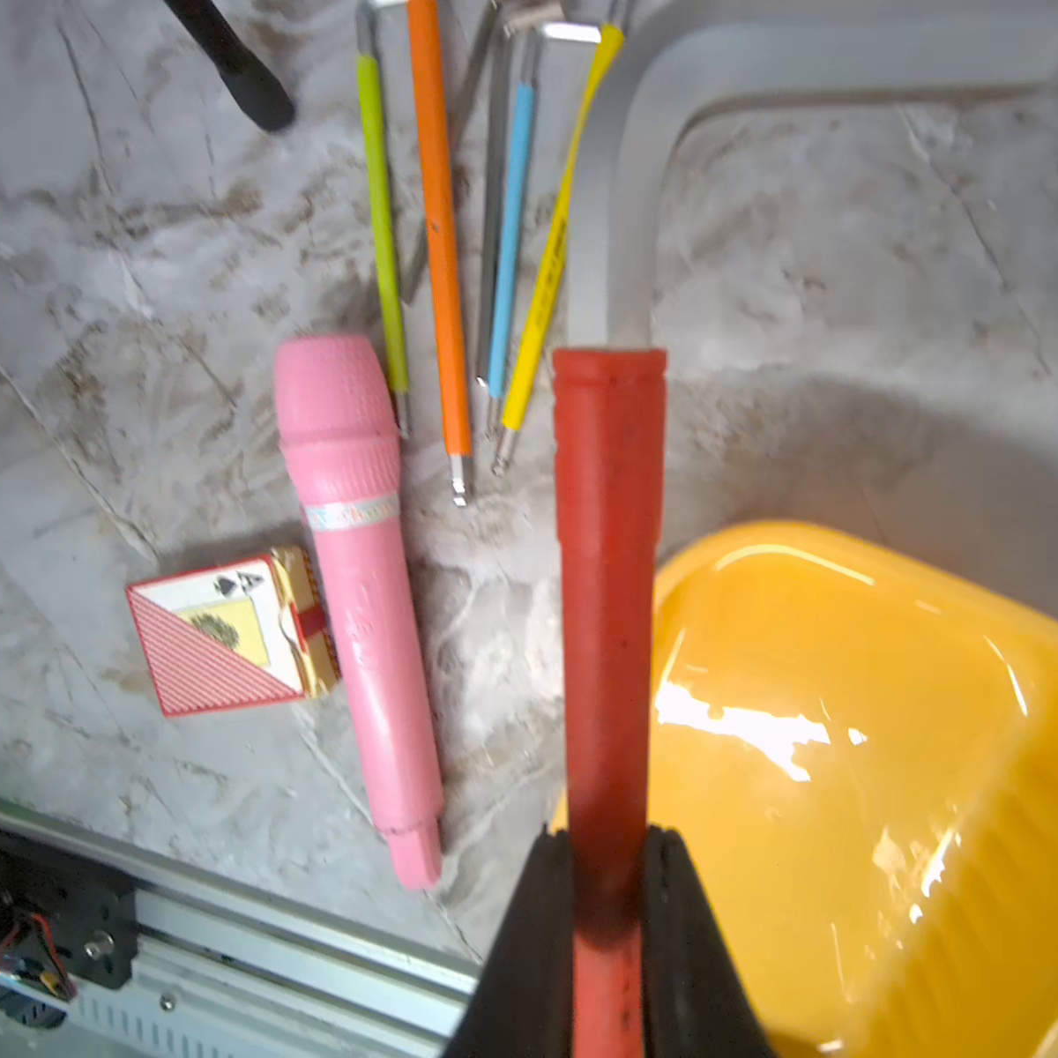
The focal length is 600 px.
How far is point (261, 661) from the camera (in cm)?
27.7
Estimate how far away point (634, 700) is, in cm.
8.0
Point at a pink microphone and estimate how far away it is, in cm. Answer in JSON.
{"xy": [332, 391], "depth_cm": 22.4}
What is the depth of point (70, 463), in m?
0.307
